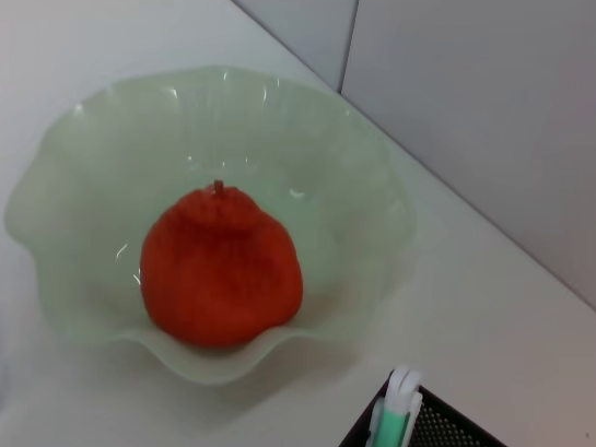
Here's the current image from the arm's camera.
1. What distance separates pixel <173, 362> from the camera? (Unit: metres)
0.302
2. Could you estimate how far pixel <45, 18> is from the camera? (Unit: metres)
0.537
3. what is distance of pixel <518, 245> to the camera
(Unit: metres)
0.429
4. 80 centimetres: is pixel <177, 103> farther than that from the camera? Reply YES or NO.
NO.
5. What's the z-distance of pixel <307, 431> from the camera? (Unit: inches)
13.4
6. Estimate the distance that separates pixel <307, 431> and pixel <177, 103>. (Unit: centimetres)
21.7
